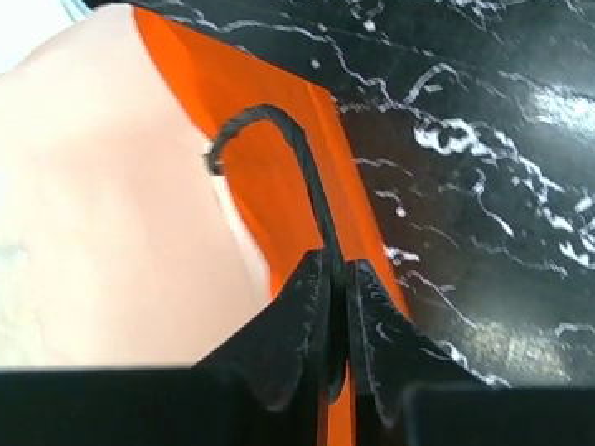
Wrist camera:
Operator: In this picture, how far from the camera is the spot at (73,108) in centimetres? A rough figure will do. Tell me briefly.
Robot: Around 24 cm.
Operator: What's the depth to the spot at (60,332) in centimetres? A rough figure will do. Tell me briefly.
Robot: Around 24 cm.
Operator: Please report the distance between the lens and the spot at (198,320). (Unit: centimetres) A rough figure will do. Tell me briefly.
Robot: About 23 cm.
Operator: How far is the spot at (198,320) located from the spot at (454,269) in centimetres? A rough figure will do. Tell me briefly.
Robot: About 27 cm.
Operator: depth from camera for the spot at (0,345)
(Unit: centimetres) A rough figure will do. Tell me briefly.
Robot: Close to 27 cm.
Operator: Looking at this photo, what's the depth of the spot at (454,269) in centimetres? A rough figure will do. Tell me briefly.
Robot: Looks like 45 cm.
